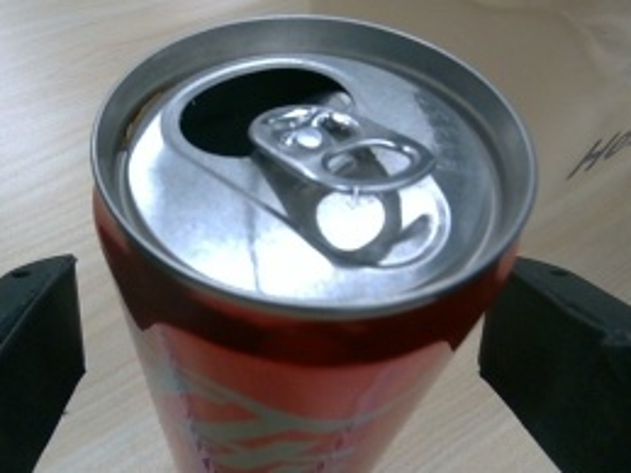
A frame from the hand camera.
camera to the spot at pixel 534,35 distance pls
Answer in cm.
17.5 cm
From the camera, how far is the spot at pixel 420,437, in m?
0.197 m
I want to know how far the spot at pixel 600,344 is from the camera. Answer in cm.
7.6 cm
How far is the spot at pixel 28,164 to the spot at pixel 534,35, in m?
0.234 m
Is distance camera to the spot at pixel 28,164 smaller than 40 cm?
yes
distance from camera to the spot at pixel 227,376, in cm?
6.3 cm
